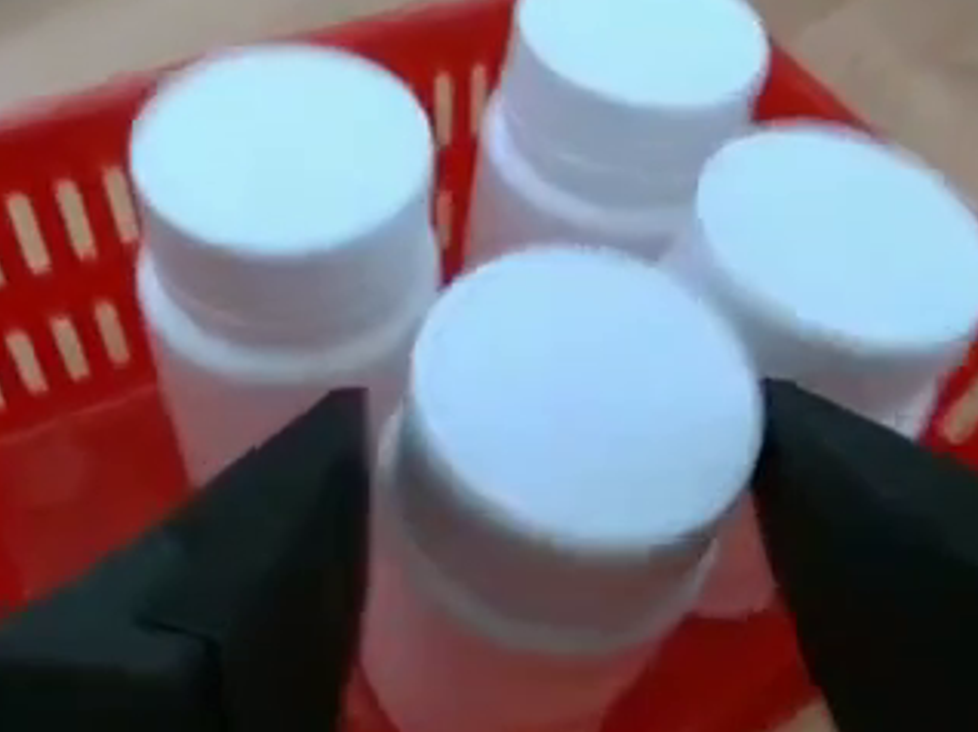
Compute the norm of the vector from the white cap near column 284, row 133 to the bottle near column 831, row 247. ~6.3 cm
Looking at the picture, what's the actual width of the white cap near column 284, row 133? ~3.2 cm
